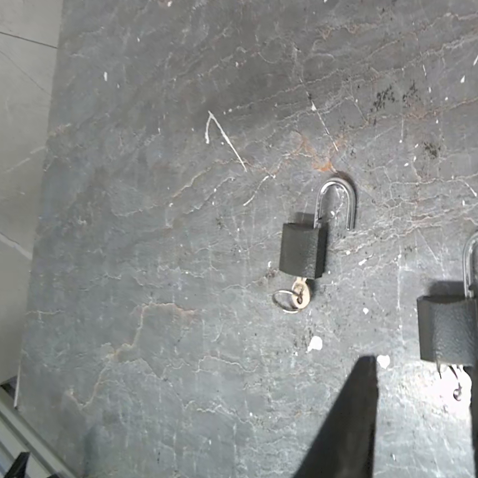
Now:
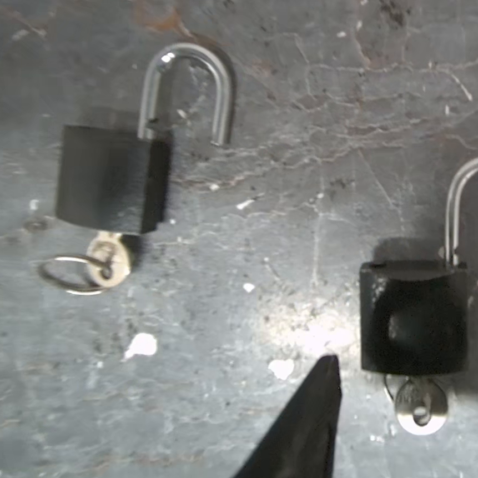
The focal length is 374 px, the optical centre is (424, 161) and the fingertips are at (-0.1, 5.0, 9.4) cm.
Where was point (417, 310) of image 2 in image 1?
[447, 324]
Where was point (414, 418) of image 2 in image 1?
[455, 398]
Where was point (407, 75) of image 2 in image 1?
[441, 184]
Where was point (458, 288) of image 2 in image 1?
[470, 312]
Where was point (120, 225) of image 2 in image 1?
[306, 274]
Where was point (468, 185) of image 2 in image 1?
[476, 248]
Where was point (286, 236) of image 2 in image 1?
[383, 280]
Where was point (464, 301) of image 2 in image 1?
out of view
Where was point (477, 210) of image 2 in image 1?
out of view
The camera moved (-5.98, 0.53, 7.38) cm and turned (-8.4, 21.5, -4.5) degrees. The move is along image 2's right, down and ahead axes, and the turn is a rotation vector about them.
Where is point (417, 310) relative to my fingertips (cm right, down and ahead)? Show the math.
Match in image 1: (447, 324)
Lens distortion: small
Without the rotation = (447, 324) rotated by (8.4, -21.5, 4.5) degrees = (294, 264)
Shift in x = 294 - 417 = -123 px
Pixels from centre = 294 - 424 = -130 px
Depth = (focal length * move right - pixels from centre * move ahead) / shift = (374 * (-5.98) - (-130) * 7.38) / (-123) = (-2236.52 - (-959.4)) / (-123) = -1277.12 / (-123) = 10.4 cm
Right of the camera ≈ -0.2 cm
Down from the camera ≈ 3.9 cm
From the fingertips = (right, down, depth) - fingertips = (-0.2, 3.9, 10.4) - (-0.1, 5.0, 9.4) = (-0.1, -1.1, 1.0) cm
Between the fingers? maybe
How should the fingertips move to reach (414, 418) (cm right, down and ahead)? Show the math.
Match in image 1: (455, 398)
Lens distortion: small
Without the rotation = (455, 398) rotated by (8.4, -21.5, 4.5) degrees = (298, 332)
Shift in x = 298 - 414 = -116 px
Pixels from centre = 298 - 424 = -126 px
Depth = (focal length * move right - pixels from centre * move ahead) / shift = (374 * (-5.98) - (-126) * 7.38) / (-116) = (-2236.52 - (-929.88)) / (-116) = -1306.64 / (-116) = 11.3 cm
Right of the camera ≈ -0.3 cm
Down from the camera ≈ 7.3 cm
From the fingertips = (right, down, depth) - fingertips = (-0.3, 7.3, 11.3) - (-0.1, 5.0, 9.4) = (-0.2, 2.3, 1.9) cm
Between the fingers? no
